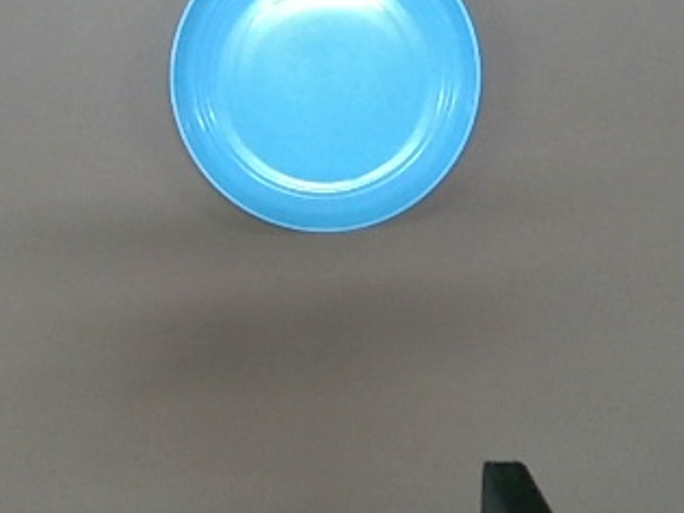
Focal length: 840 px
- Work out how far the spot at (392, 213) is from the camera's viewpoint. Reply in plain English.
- The estimated depth of the spot at (392, 213) from the camera is 0.550m.
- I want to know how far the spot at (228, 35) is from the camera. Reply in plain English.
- Seen from the camera, the spot at (228, 35) lies at a depth of 0.528m.
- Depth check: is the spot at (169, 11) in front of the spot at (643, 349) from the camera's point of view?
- yes
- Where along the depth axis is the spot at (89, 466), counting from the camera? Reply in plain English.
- The range from the camera to the spot at (89, 466) is 0.610m.
